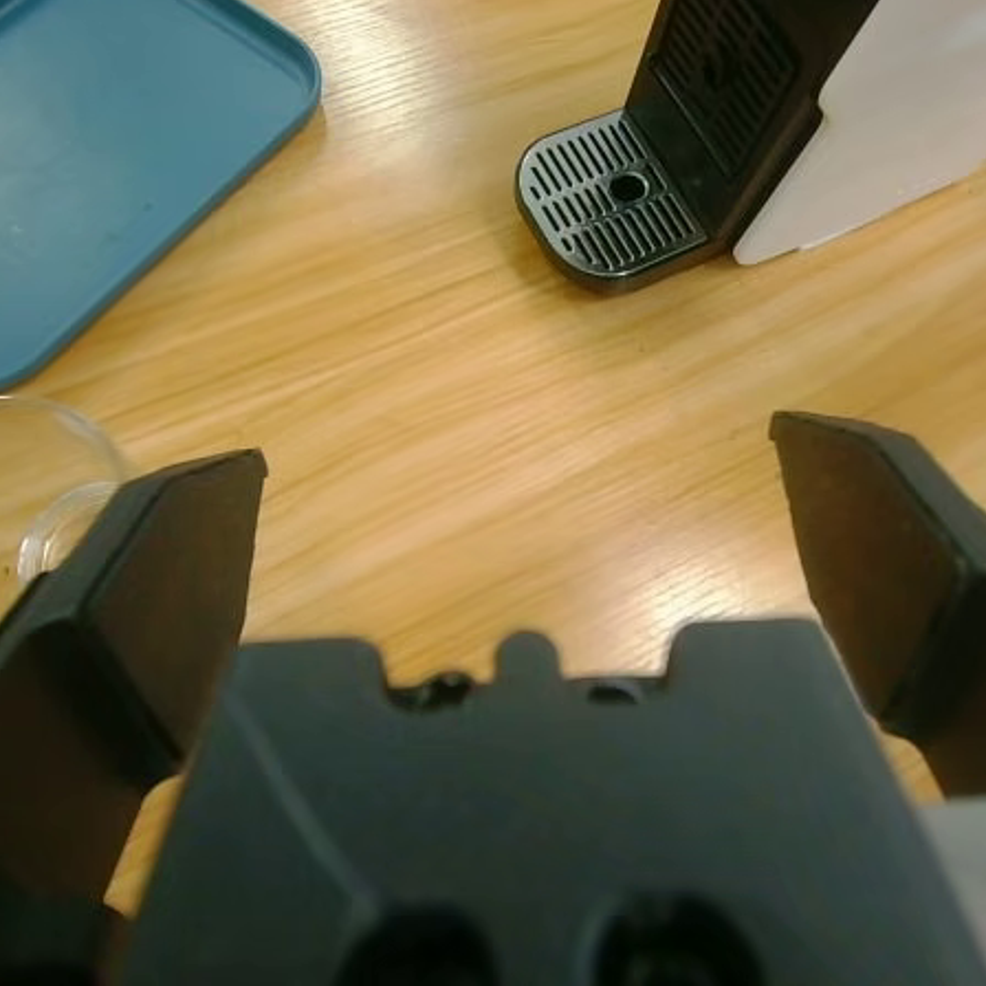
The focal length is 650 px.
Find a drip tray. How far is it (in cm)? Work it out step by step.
Pixel: (604, 205)
Edges: (555, 132), (650, 280)
Span in the image = √((650 - 555)² + (280 - 132)²) = 176 px
True span ≈ 8.7 cm
Distance from the camera = focal length · true span / span in the image = 650 · 8.7 / 176 = 32.1 cm
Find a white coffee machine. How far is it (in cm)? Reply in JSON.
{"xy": [833, 73], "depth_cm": 22.3}
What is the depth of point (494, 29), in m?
0.363
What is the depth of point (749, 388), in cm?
32.7
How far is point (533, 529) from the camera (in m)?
0.292
